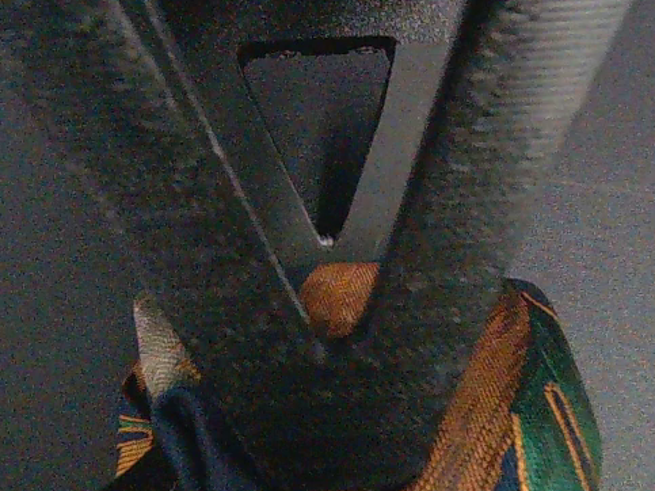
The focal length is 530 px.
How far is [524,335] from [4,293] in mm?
118

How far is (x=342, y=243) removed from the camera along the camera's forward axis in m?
0.116

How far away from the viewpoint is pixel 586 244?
12.1 centimetres

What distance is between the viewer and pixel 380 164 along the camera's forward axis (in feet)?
0.374

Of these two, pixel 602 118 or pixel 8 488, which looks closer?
pixel 8 488

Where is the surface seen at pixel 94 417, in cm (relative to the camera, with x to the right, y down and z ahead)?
(-4.9, 3.6, 11.4)

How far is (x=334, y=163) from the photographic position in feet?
0.440

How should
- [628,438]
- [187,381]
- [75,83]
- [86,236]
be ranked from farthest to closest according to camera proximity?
[86,236], [628,438], [187,381], [75,83]

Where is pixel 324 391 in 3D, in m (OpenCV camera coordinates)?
(0.000, 0.013, 0.048)

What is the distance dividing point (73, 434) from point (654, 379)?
0.396ft

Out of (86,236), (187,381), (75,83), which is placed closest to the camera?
(75,83)

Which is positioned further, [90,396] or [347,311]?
[90,396]

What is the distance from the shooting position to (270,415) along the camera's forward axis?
50mm

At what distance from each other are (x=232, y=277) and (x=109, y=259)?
91 mm

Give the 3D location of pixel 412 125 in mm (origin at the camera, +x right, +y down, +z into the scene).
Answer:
(18, -26, 113)

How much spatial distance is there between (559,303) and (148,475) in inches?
3.56

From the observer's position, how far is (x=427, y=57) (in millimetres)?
111

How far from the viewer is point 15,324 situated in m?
0.123

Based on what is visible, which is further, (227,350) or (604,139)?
(604,139)

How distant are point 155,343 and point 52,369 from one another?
6.0 cm

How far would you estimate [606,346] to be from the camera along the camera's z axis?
112mm

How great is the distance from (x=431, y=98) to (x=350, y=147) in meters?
0.029

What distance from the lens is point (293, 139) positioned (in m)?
0.138
